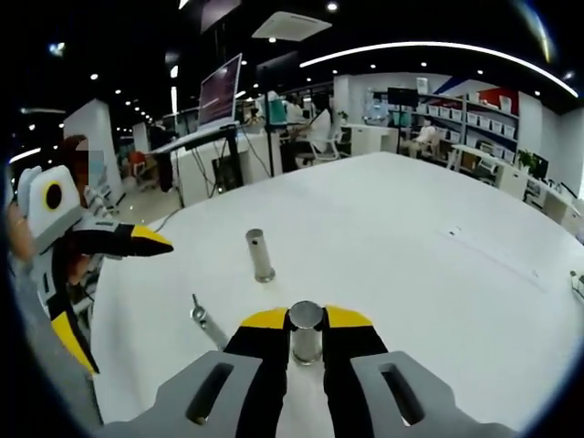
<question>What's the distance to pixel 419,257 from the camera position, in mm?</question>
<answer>roughly 235 millimetres</answer>
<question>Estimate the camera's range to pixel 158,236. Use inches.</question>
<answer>roughly 5.9 inches</answer>
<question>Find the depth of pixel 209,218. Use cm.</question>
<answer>roughly 37.0 centimetres</answer>
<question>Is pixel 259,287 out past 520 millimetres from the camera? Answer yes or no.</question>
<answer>no</answer>
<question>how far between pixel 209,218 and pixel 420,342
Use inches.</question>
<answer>roughly 16.0 inches</answer>
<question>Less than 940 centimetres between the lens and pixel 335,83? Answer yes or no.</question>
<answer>yes</answer>
